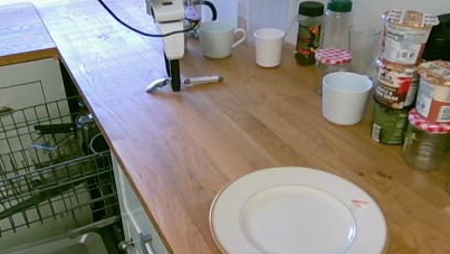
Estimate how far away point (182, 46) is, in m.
0.911
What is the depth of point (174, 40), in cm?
90.2
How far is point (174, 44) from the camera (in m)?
0.904
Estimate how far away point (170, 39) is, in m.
0.899
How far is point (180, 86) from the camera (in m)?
1.012
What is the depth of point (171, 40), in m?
0.900
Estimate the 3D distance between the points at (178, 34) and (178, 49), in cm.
3.2
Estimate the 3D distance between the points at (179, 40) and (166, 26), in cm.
3.8
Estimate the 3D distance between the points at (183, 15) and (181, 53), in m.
0.078
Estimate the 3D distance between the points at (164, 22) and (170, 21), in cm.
1.2
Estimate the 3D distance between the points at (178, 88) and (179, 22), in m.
0.169
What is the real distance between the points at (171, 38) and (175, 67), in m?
0.090
